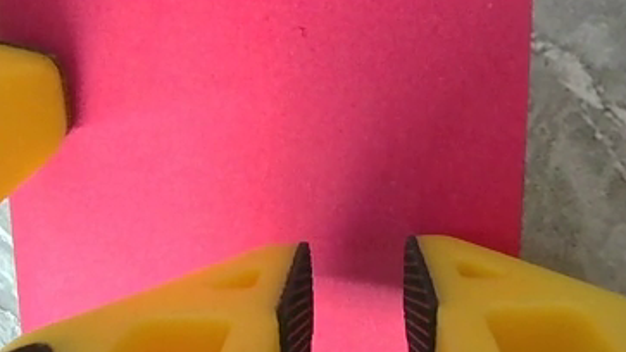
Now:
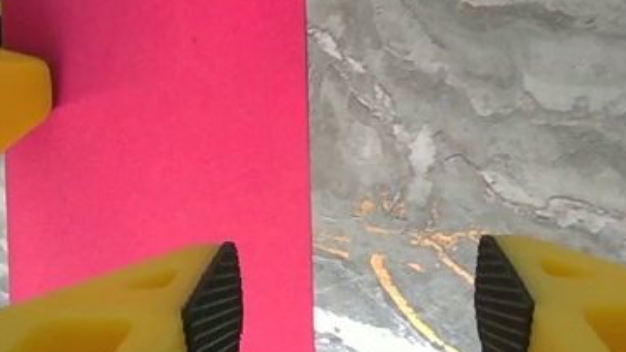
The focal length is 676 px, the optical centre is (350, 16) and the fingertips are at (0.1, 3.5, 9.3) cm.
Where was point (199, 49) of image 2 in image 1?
[311, 48]
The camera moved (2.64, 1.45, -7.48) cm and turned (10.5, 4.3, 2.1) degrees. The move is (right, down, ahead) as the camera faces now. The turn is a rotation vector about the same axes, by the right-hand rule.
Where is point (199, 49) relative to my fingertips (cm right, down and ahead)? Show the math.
Match in image 1: (311, 48)
Lens distortion: small
Without the rotation = (311, 48) rotated by (-10.5, -4.3, -2.1) degrees = (262, 178)
Shift in y = 178 − 49 = 129 px
Pixels from centre = 178 − 16 = 162 px
Depth = (focal length × move down − pixels from centre × move ahead) ÷ shift = (676 × 1.45 − 162 × (-7.48)) ÷ 129 = (980.2 − (-1211.76)) ÷ 129 = 2191.96 ÷ 129 = 17.0 cm
Right of the camera = (x − centre x) × depth ÷ focal length = (199 − 350) × 17.0 ÷ 676 = -3.8 cm
Down from the camera = (y − centre y) × depth ÷ focal length = (49 − 16) × 17.0 ÷ 676 = 0.8 cm
Offset = (right, down, depth) − fingertips = (-3.8, 0.8, 17.0) − (0.1, 3.5, 9.3) = (-3.9, -2.7, 7.7) cm
Is that point where the fingertips would close? no
